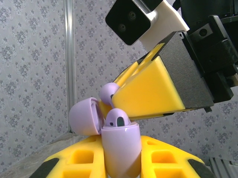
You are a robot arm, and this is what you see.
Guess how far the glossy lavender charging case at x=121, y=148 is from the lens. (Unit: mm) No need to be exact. 66 mm.
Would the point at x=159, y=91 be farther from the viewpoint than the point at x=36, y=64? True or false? False.
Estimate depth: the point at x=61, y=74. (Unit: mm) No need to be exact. 788 mm.
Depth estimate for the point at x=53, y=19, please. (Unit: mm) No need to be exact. 707 mm.
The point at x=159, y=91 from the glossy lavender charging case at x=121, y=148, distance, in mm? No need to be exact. 39 mm.
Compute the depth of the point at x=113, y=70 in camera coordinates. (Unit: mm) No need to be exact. 745 mm.
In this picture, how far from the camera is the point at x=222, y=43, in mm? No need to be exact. 106 mm.
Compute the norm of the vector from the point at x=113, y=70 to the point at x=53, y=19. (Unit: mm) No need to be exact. 388 mm.
